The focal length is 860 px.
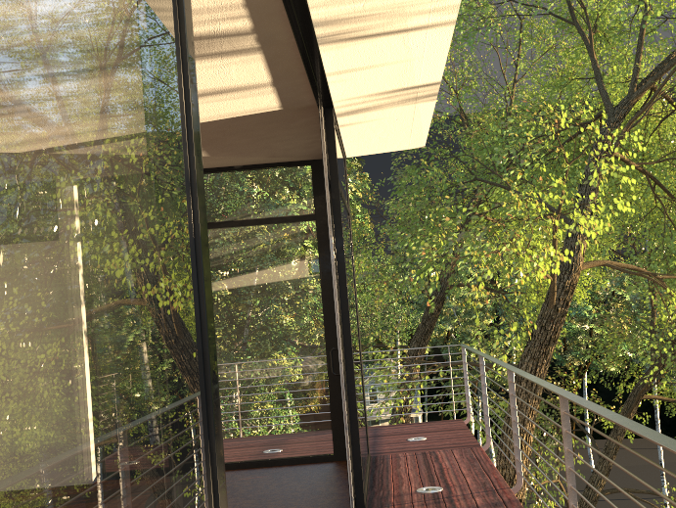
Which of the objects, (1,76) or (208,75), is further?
(208,75)

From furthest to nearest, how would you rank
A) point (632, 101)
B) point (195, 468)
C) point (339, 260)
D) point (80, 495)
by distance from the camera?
point (632, 101) > point (339, 260) > point (195, 468) > point (80, 495)

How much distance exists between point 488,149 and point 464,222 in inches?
43.9

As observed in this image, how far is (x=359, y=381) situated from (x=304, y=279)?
1.23 metres

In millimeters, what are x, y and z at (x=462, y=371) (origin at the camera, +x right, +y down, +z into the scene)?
(6171, 5828, 42568)

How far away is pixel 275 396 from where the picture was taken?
280 inches

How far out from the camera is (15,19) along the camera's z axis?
578 millimetres

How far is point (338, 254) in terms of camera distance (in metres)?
5.34

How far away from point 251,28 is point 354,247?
1487 centimetres

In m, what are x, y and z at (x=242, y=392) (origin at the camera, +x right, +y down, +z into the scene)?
(-0.78, 1.14, 7.13)

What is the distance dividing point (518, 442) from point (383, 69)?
8.16 feet

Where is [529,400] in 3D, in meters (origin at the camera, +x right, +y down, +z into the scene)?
(2.19, 1.68, 9.75)

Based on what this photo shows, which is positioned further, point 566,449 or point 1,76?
point 566,449

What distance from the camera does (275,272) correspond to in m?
7.18

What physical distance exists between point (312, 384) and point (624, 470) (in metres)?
4.40

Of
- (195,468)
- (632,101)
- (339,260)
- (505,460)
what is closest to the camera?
(195,468)

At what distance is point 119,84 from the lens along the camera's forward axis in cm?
80

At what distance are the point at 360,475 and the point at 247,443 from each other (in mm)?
2062

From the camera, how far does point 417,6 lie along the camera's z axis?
13.1 feet

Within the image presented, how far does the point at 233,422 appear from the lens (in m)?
7.12

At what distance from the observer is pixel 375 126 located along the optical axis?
21.1ft

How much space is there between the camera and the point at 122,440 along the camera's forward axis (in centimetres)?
72

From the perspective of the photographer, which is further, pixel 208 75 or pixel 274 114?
pixel 274 114
